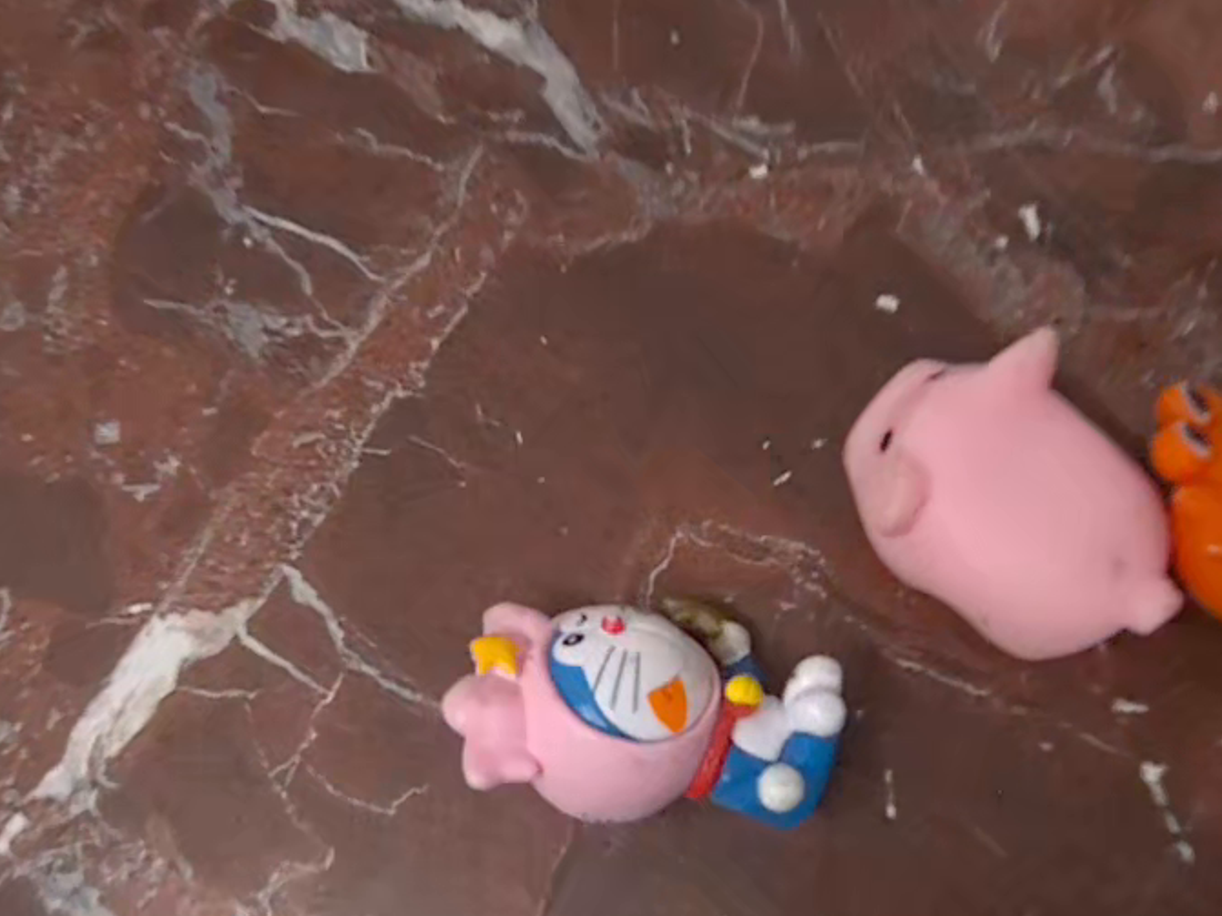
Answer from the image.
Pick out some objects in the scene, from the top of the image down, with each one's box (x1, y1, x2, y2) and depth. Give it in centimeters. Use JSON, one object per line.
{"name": "pink pig toy", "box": [843, 328, 1184, 661], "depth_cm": 16.4}
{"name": "pink Doraemon figurine", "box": [441, 603, 847, 827], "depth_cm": 16.1}

